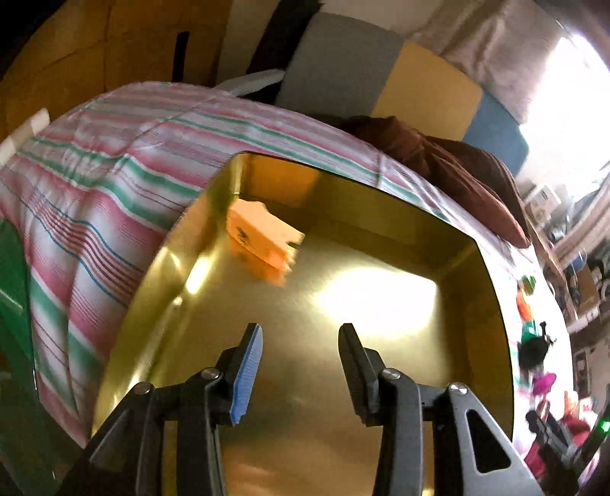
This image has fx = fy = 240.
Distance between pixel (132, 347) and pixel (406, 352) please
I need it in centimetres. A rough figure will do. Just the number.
20
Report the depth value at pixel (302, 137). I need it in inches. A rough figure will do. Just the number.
13
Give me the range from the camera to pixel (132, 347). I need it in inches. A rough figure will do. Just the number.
4
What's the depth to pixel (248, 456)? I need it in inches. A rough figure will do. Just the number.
4
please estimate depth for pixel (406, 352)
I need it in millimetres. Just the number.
176
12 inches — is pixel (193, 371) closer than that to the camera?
Yep
